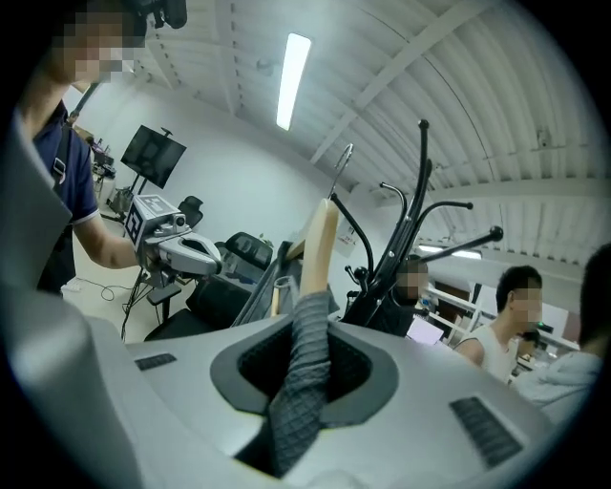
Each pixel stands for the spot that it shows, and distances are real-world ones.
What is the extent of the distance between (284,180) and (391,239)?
91.17 inches

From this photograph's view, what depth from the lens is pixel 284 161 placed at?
7.379 ft

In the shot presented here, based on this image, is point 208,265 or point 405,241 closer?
point 208,265

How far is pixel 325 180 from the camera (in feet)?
8.08

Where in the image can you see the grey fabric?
[301, 382]

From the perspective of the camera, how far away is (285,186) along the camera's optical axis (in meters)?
2.30

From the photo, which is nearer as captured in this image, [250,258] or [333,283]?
[250,258]

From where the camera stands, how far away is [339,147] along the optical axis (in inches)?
73.87

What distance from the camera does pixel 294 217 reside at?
237.9cm

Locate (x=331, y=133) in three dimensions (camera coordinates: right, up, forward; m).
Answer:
(0.328, 1.422, 1.573)

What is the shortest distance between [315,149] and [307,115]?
68.2 cm

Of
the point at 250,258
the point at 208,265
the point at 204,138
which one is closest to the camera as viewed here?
the point at 208,265

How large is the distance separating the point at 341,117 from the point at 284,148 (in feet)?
3.88

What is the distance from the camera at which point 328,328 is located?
0.09m

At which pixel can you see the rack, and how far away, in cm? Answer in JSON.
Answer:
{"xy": [410, 239], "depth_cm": 27.8}

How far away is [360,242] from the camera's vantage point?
2567 millimetres

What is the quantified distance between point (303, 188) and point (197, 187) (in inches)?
69.62

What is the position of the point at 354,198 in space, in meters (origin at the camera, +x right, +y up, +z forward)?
(0.870, 0.817, 2.450)

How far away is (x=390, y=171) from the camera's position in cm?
173.2
